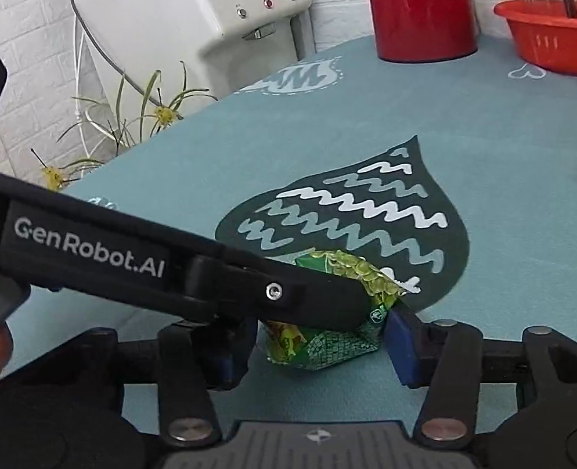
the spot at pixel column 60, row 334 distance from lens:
0.215 m
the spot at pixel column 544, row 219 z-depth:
0.197 m
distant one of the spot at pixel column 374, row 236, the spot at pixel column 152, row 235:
The spot at pixel column 374, row 236
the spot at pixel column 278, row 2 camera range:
0.599 m
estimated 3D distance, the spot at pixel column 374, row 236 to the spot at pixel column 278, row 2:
0.523 m
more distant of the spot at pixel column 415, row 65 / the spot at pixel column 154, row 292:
The spot at pixel column 415, row 65
